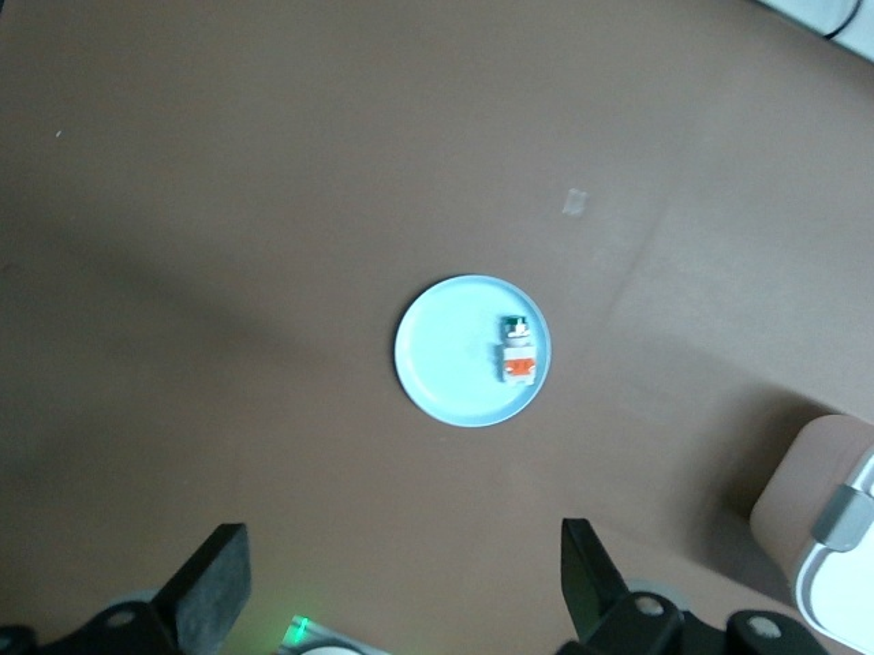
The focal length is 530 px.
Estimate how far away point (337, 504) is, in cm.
68.2
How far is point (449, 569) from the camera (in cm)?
69.5
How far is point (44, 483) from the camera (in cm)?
68.4
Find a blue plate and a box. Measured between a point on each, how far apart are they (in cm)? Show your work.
Blue plate: pixel (471, 350), depth ≈ 64.5 cm
Box: pixel (833, 532), depth ≈ 51.8 cm
Gap in the image plane ≈ 39.2 cm
Depth gap = 64.5 − 51.8 = 12.7 cm
Total distance = √(gap in the image plane² + depth gap²) = √(39.2² + 12.7²) = 41.2 cm
